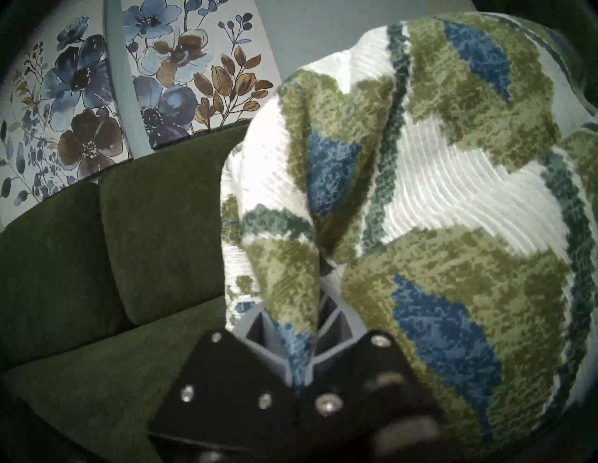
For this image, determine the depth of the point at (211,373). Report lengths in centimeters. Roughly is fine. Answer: 6 centimeters
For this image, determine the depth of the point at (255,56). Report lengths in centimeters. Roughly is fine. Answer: 91 centimeters
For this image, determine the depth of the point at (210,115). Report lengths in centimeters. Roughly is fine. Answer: 89 centimeters
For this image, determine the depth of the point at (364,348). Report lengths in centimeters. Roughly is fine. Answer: 7 centimeters
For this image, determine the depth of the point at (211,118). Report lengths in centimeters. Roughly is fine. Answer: 90 centimeters
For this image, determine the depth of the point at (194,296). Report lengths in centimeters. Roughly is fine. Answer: 51 centimeters
